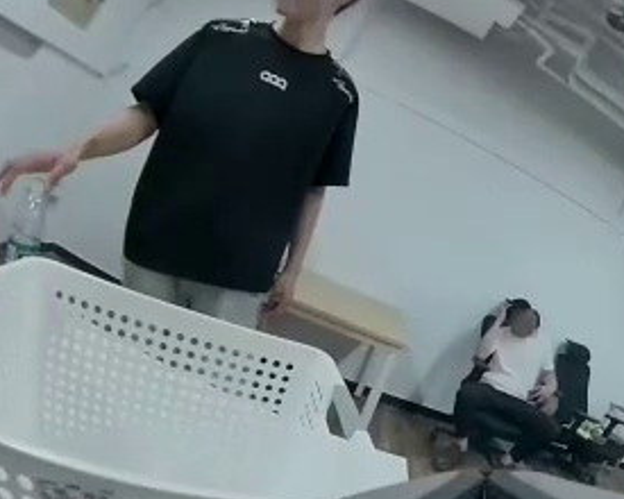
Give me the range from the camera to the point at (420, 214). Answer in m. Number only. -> 2.47
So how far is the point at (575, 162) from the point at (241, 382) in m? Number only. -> 2.93
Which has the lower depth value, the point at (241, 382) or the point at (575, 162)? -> point at (241, 382)
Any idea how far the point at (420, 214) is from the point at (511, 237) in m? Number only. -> 0.73
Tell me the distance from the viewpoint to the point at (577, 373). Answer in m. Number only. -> 2.06
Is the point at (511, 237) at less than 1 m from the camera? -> nope
